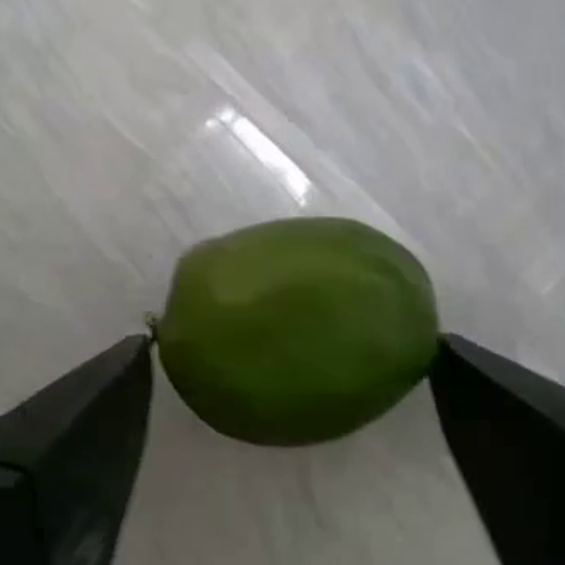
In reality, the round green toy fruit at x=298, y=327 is 5.0 cm wide.
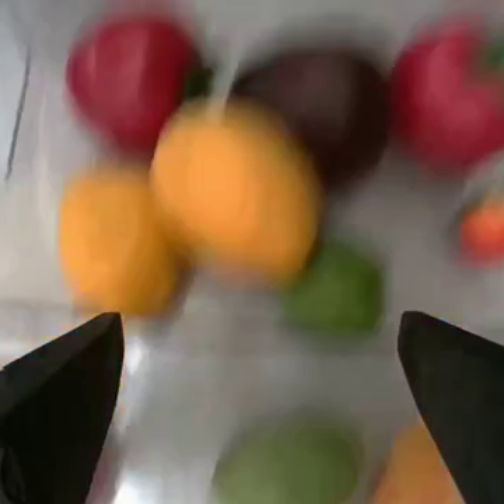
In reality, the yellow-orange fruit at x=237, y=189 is 7.1 cm wide.
